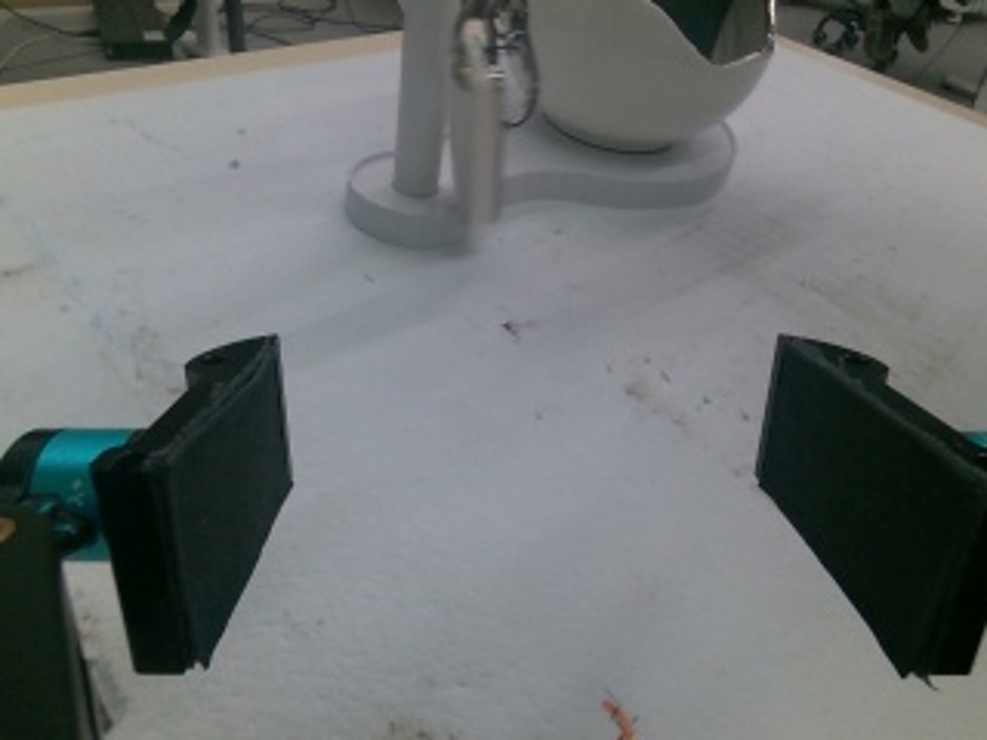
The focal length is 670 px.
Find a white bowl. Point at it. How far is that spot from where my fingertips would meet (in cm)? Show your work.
Where the fingertips would meet: pixel (523, 414), depth ≈ 11.4 cm
White bowl: pixel (646, 75), depth ≈ 29.2 cm
Forward = object depth − fingertip depth = 29.2 − 11.4 = 17.8 cm
Right of the fingertips ≈ 6.9 cm
Down from the fingertips ≈ -13.7 cm
Distance = √(forward² + right² + down²) = √(17.8² + 6.9² + (-13.7)²) = 23.5 cm
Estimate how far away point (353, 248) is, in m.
0.274
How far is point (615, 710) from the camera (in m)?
0.155
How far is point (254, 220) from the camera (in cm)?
27.9
